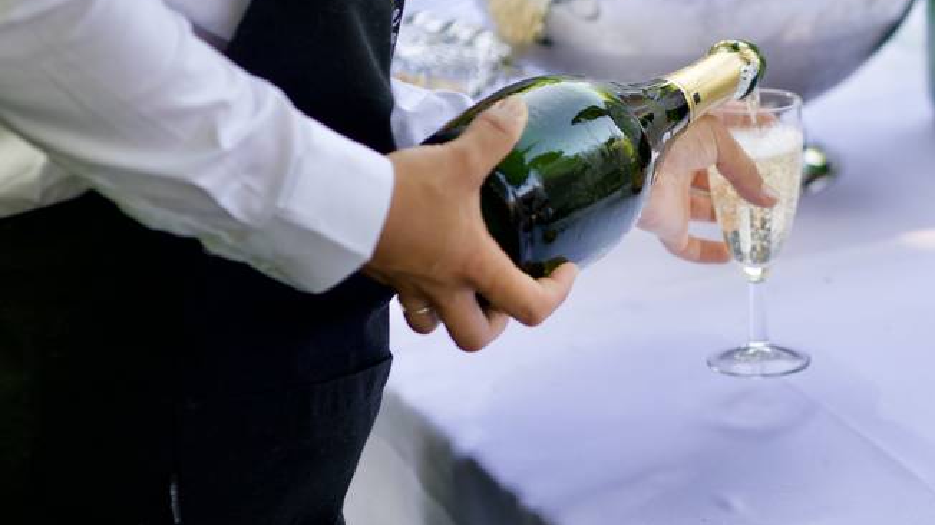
Is it the glass foot or the champagne flute that's larger?

champagne flute

